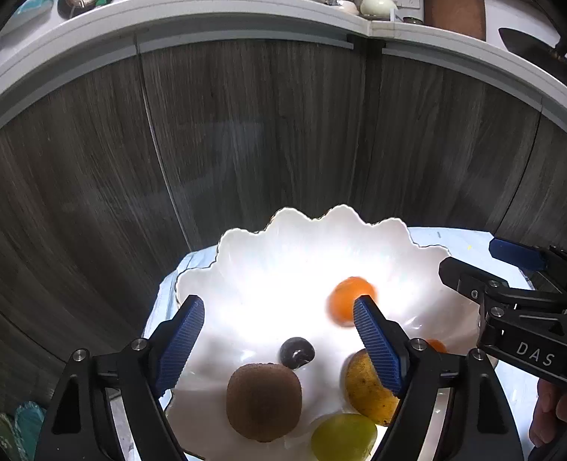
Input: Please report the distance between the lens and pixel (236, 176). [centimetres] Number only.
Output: 35.4
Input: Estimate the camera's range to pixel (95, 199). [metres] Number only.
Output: 0.217
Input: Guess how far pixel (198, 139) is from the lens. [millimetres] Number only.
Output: 279
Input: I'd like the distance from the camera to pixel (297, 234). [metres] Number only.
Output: 0.237
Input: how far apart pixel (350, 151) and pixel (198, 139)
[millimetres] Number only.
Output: 369
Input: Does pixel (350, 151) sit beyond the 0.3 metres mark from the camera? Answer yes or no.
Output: yes
